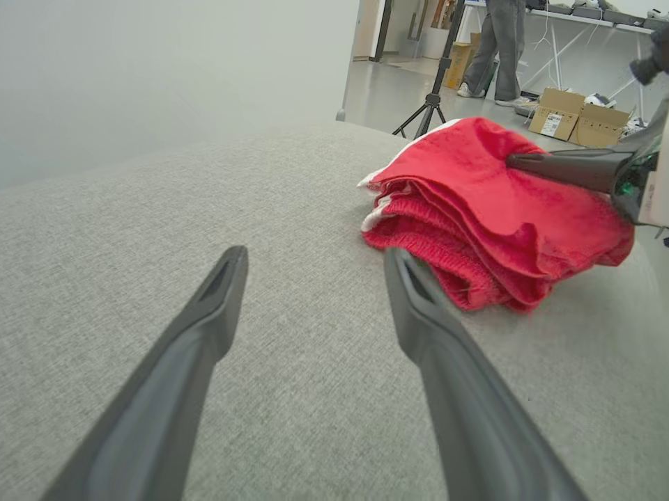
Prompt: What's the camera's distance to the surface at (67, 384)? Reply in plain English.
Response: The surface at (67, 384) lies at roughly 12.5 cm from the camera.

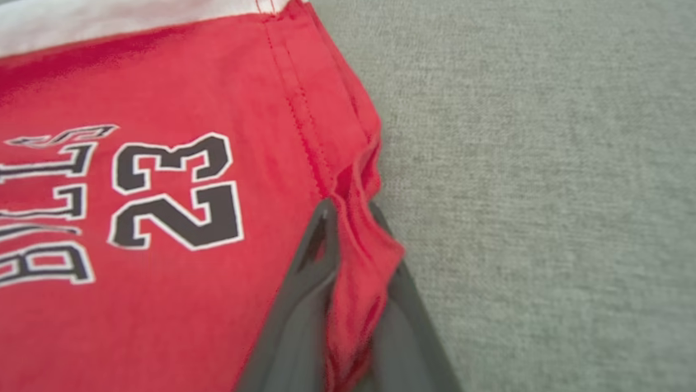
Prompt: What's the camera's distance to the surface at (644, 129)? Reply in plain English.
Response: The surface at (644, 129) lies at roughly 11.4 cm from the camera.

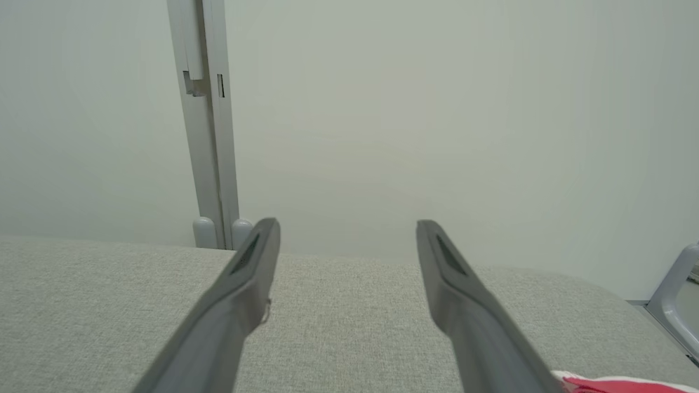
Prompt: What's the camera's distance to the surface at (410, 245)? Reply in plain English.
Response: The surface at (410, 245) lies at roughly 68.7 cm from the camera.

